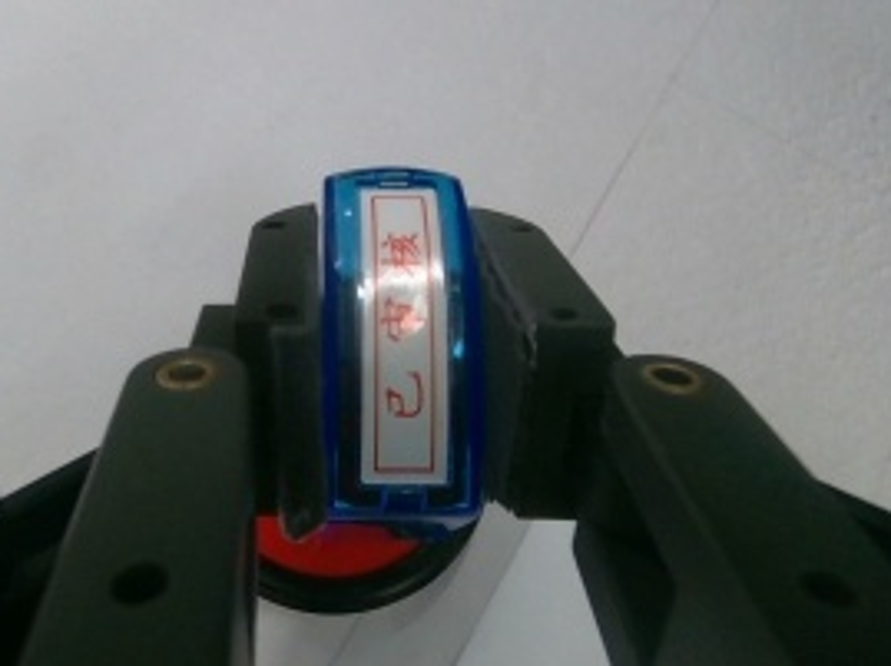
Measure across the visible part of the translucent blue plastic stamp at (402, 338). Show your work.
Actual size ≈ 4.6 cm
Endpoints: (400, 169), (406, 524)
Size in pixels = √((406 − 400)² + (524 − 169)²) = 355 px
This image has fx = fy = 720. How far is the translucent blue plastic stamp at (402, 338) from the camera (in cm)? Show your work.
Distance = focal length × actual size ÷ size in pixels = 720 × 4.6 ÷ 355 = 9.3 cm
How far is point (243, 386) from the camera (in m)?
0.077
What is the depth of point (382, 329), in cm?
8.5
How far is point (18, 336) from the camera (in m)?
0.169
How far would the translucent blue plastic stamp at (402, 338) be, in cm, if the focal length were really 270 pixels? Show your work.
Distance = focal length × actual size ÷ size in pixels = 270 × 4.6 ÷ 355 = 3.5 cm
